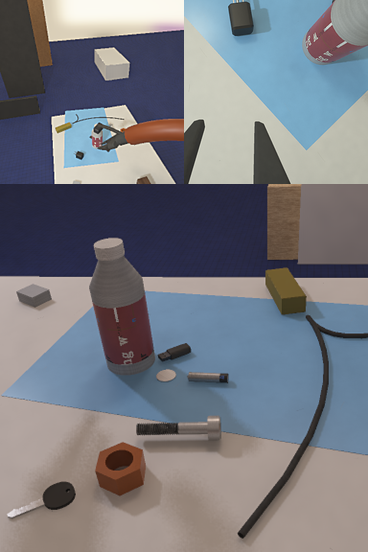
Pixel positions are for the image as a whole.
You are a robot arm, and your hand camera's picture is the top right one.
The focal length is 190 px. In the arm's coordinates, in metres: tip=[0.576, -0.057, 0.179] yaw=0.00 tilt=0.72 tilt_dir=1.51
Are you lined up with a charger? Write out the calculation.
Charger: pixel (240, 18)
Where the gripper would land if lowered straight down: (237, 111)
Error right in the image ≈ 0.000 m
Error up in the image ≈ 0.121 m
Image right, in the arm's axes = (cos(yaw), sin(yaw)) = (cos(0.00), sin(0.00)) = (1.000, 0.000)
Image up, in the arm's axes = (-sin(yaw), cos(yaw)) = (0.000, 1.000)
Move = error right × image right + error up × image up = 0.000 × (1.000, 0.000) + 0.121 × (0.000, 1.000) = (0.000, 0.121) m
Goal = tip + move = (0.576, -0.057) + (0.000, 0.121) = (0.576, 0.064) m
Length of the move = √(0.000² + 0.121²) = 0.121 m
Lined up (within 0.02 m)? 0.121 ≥ 0.02, so no
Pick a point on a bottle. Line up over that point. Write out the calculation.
Bottle: pixel (341, 31)
Where the gripper would land if lowered straight down: (237, 111)
Error right in the image ≈ 0.097 m
Error up in the image ≈ 0.083 m
Image right, in the arm's axes = (cos(yaw), sin(yaw)) = (cos(0.00), sin(0.00)) = (1.000, 0.000)
Image up, in the arm's axes = (-sin(yaw), cos(yaw)) = (0.000, 1.000)
Move = error right × image right + error up × image up = 0.097 × (1.000, 0.000) + 0.083 × (0.000, 1.000) = (0.097, 0.083) m
Goal = tip + move = (0.576, -0.057) + (0.097, 0.083) = (0.673, 0.026) m
Length of the move = √(0.097² + 0.083²) = 0.128 m
Lined up to begin with (within 0.02 m)? 0.128 ≥ 0.02, so no
